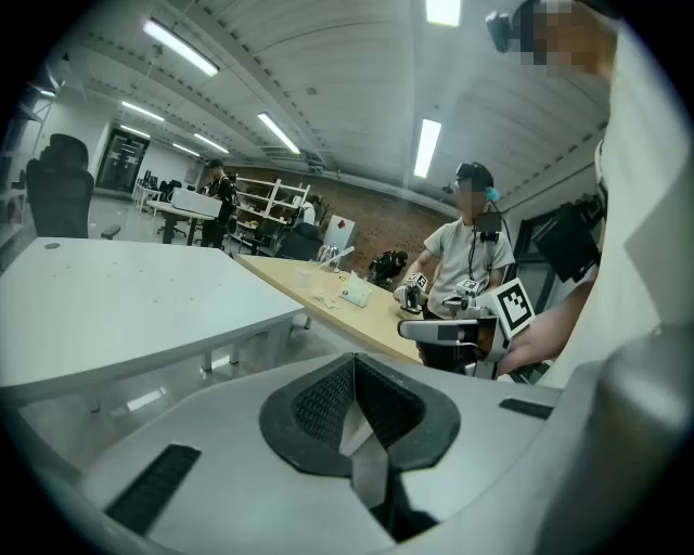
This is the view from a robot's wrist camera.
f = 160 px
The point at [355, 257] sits 3.80m from the camera.
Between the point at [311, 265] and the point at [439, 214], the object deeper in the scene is the point at [439, 214].
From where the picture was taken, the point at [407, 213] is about 3.59m away.
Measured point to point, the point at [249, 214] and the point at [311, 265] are 4.16m apart.
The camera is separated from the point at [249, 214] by 4.09m.
